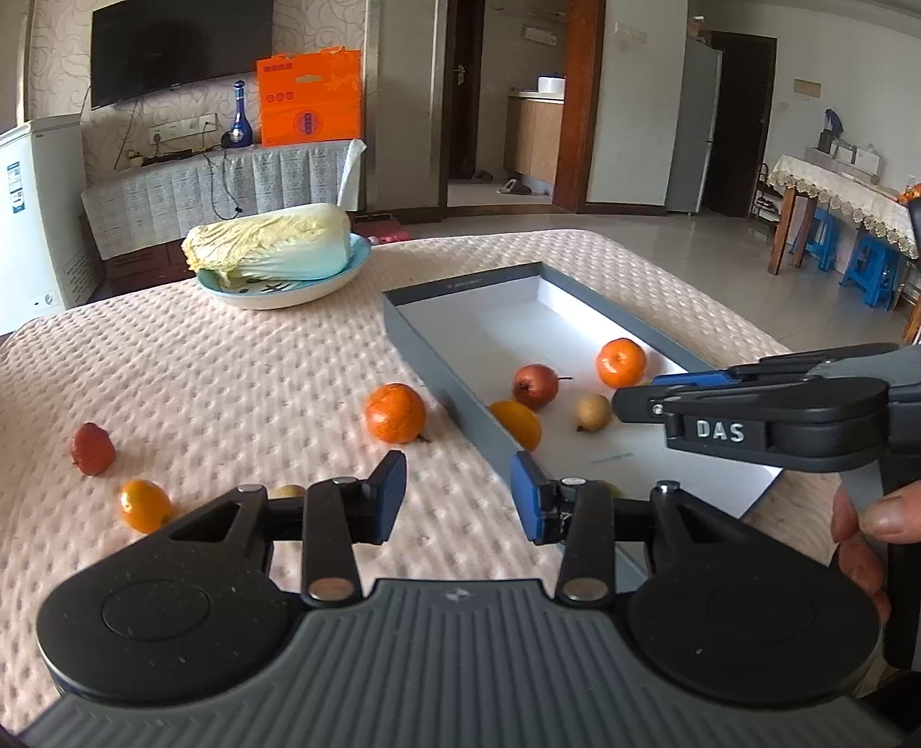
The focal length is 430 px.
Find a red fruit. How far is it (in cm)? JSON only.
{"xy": [94, 450], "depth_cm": 20.8}
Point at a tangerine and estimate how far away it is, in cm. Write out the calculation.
Pixel: (395, 408)
Edge pixels: (364, 413), (425, 413)
Apparent size = 425 - 364 = 61 px
True size ≈ 3.8 cm
Depth = focal length × true size / apparent size = 430 × 3.8 / 61 = 26.8 cm
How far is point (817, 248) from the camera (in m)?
2.48
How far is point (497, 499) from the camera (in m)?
0.24
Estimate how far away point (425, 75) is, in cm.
182.2
